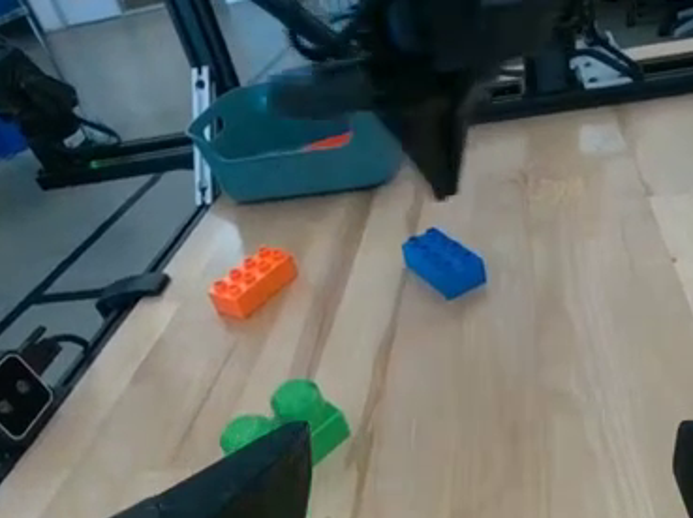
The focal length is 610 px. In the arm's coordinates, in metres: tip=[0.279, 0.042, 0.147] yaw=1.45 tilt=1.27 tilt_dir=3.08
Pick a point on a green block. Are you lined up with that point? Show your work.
Green block: pixel (301, 404)
Where the gripper would land if it went straight down: below the image
Offset right in the image ≈ -0.104 m
Offset up in the image ≈ 0.150 m
Image right, in the arm's axes = (cos(yaw), sin(yaw)) = (cos(1.45), sin(1.45)) = (0.121, 0.993)
Image up, in the arm's axes = (-sin(yaw), cos(yaw)) = (-0.993, 0.121)
Move = offset right × image right + offset up × image up = -0.104 × (0.121, 0.993) + 0.150 × (-0.993, 0.121) = (-0.162, -0.085) m
New position = tip + move = (0.279, 0.042) + (-0.162, -0.085) = (0.117, -0.043) m
Distance to move = √((-0.162)² + (-0.085)²) = 0.183 m
Lined up (within 0.02 m)? 0.183 ≥ 0.02, so no
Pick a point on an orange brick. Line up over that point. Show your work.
Orange brick: pixel (263, 274)
Where the gripper would land if it went straight down: below the image
Offset right in the image ≈ -0.164 m
Offset up in the image ≈ 0.306 m
Image right, in the arm's axes = (cos(yaw), sin(yaw)) = (cos(1.45), sin(1.45)) = (0.121, 0.993)
Image up, in the arm's axes = (-sin(yaw), cos(yaw)) = (-0.993, 0.121)
Move = offset right × image right + offset up × image up = -0.164 × (0.121, 0.993) + 0.306 × (-0.993, 0.121) = (-0.324, -0.126) m
New position = tip + move = (0.279, 0.042) + (-0.324, -0.126) = (-0.045, -0.084) m
Distance to move = √((-0.324)² + (-0.126)²) = 0.348 m
Lined up to begin with (within 0.02 m)? 0.348 ≥ 0.02, so no
